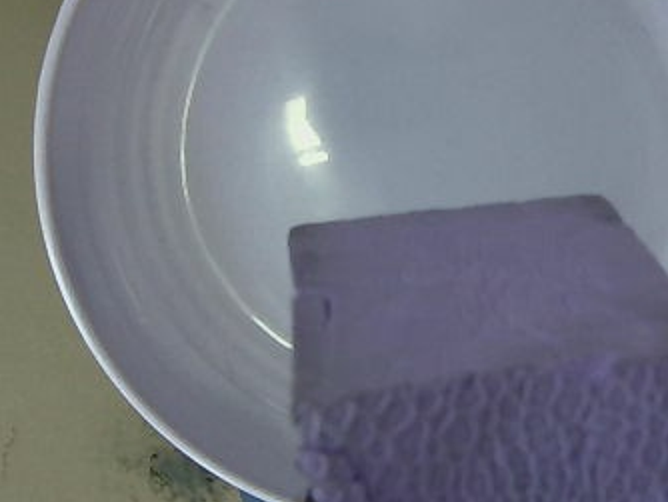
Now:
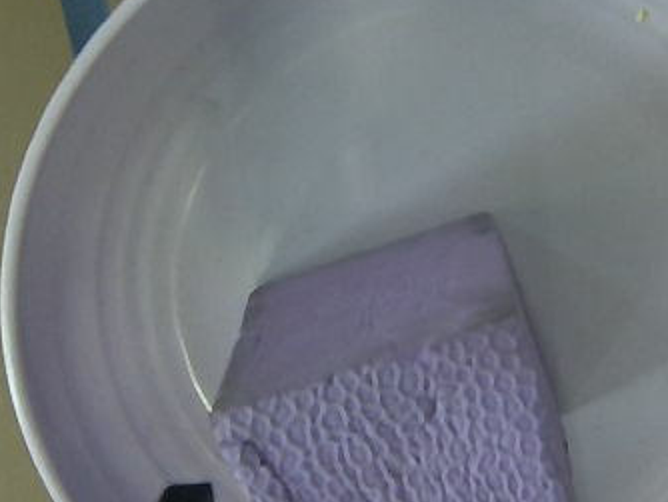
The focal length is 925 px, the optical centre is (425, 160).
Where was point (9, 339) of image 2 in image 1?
[44, 209]
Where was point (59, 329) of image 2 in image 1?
[86, 204]
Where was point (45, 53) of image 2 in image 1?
out of view
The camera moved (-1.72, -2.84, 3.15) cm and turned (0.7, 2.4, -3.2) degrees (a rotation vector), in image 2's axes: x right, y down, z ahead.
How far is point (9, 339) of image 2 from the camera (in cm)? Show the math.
In image 1: (44, 209)
Lens distortion: small
Corrected for the turn = (44, 209) rotated by (-0.7, -2.4, 3.2) degrees = (-5, 198)
Disparity in y = 198 - 339 = -141 px
Pixels from centre = 198 - 160 = 38 px
Depth = (focal length × move down - pixels from centre × move ahead) / disparity = (925 × (-2.84) - 38 × 3.15) / (-141) = (-2627 - 119.7) / (-141) = -2746.7 / (-141) = 19.5 cm
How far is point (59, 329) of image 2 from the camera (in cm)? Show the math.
In image 1: (86, 204)
Lens distortion: small
Corrected for the turn = (86, 204) rotated by (-0.7, -2.4, 3.2) degrees = (39, 196)
Disparity in y = 196 - 329 = -133 px
Pixels from centre = 196 - 160 = 36 px
Depth = (focal length × move down - pixels from centre × move ahead) / disparity = (925 × (-2.84) - 36 × 3.15) / (-133) = (-2627 - 113.4) / (-133) = -2740.4 / (-133) = 20.6 cm
